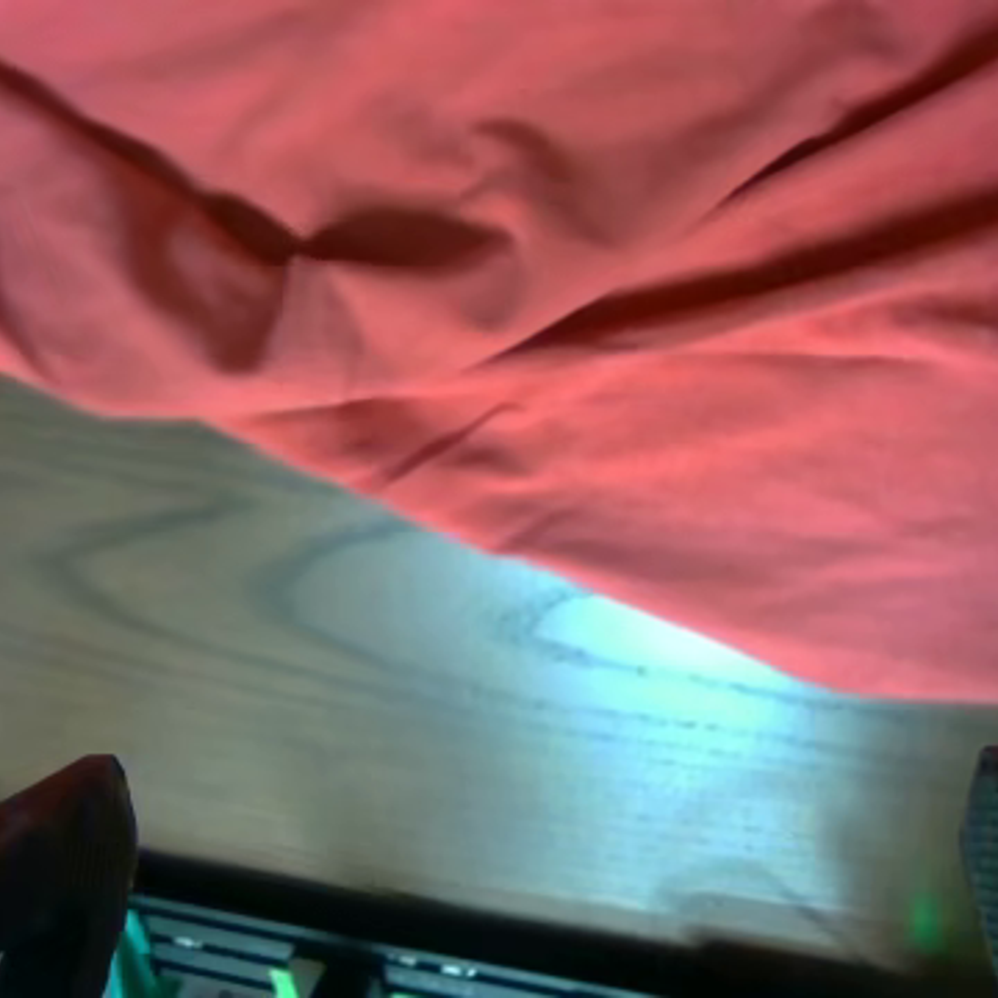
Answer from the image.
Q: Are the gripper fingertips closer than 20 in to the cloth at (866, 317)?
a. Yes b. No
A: a
